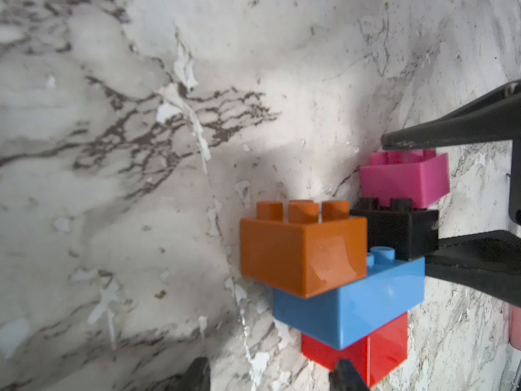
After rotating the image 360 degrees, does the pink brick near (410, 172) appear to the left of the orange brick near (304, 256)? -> no
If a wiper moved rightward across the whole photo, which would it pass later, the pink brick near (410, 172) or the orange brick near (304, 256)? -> the pink brick
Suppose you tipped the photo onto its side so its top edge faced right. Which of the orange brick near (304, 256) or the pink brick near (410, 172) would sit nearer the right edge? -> the pink brick
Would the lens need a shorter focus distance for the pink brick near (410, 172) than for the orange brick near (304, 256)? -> no
